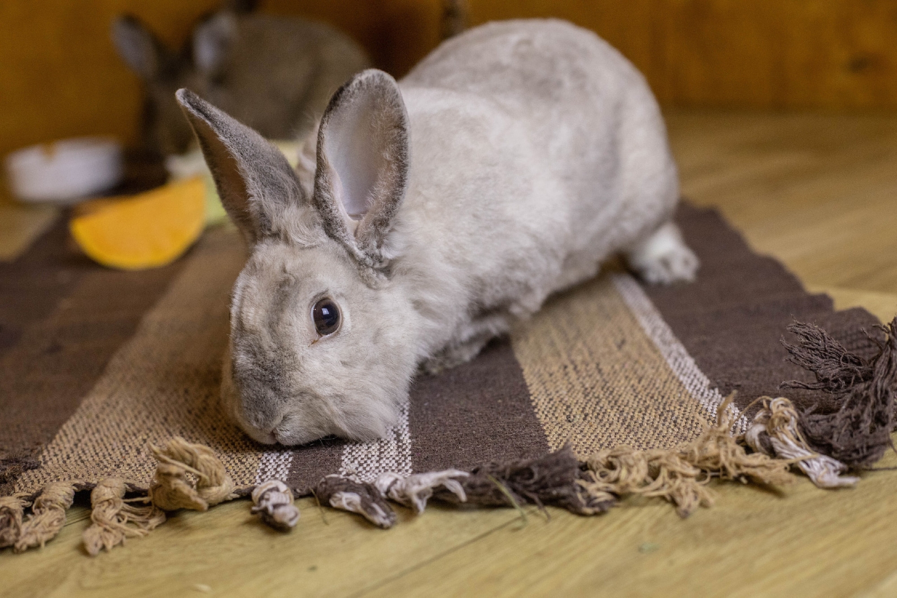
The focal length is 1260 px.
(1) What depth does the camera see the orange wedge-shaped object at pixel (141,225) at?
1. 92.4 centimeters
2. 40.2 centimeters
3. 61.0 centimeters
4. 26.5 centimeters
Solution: 1
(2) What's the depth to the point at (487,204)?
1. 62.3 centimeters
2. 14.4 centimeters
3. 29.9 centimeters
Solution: 1
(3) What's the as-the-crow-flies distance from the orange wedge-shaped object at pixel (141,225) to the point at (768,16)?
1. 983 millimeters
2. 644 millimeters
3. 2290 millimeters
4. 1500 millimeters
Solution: 2
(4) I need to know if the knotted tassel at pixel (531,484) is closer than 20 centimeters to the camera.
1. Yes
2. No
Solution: 2
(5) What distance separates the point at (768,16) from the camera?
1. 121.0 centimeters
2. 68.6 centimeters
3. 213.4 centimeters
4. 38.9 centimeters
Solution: 1
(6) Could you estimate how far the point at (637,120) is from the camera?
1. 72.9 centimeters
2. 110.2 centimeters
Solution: 1
